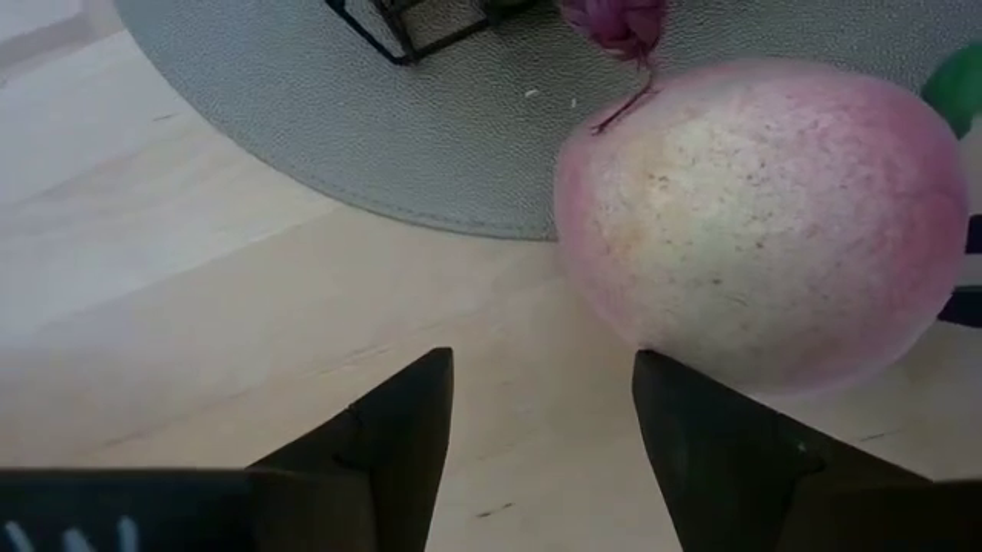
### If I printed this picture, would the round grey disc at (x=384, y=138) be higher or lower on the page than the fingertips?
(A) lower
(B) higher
B

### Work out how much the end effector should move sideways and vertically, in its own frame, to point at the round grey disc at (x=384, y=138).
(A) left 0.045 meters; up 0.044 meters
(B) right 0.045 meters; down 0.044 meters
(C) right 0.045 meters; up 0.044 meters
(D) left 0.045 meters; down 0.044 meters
A

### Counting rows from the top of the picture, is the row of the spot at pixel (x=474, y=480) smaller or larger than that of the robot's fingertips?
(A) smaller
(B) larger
B

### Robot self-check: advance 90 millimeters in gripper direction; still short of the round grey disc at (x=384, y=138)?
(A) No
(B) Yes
A

